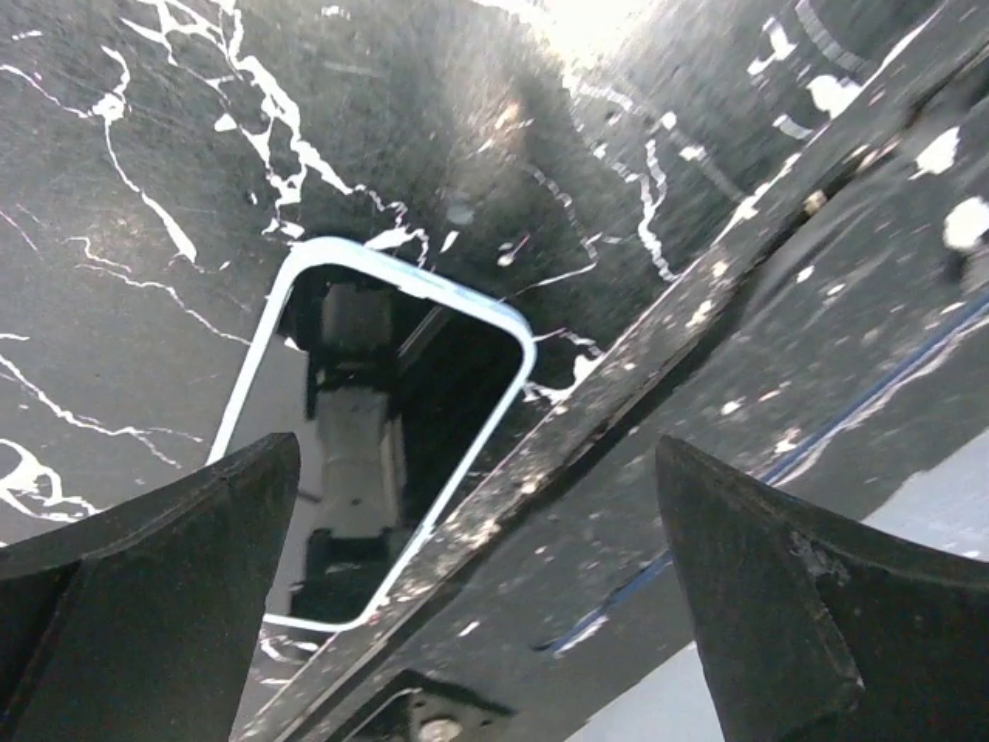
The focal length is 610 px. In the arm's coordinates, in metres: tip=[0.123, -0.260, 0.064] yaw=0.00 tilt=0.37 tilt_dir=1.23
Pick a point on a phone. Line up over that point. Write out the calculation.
Phone: pixel (393, 367)
Going straight down, the gripper lands at: (458, 364)
Offset right in the image ≈ -0.020 m
Offset up in the image ≈ -0.001 m
Image right, in the arm's axes = (cos(yaw), sin(yaw)) = (cos(0.00), sin(0.00)) = (1.000, 0.000)
Image up, in the arm's axes = (-sin(yaw), cos(yaw)) = (0.000, 1.000)
Move = offset right × image right + offset up × image up = -0.020 × (1.000, 0.000) + (-0.001) × (0.000, 1.000) = (-0.020, -0.001) m
Goal = tip + move = (0.123, -0.260) + (-0.020, -0.001) = (0.103, -0.261) m
Distance to move = √((-0.020)² + (-0.001)²) = 0.02002 m
Lined up before moving (within 0.02 m)? 0.02002 ≥ 0.02, so no
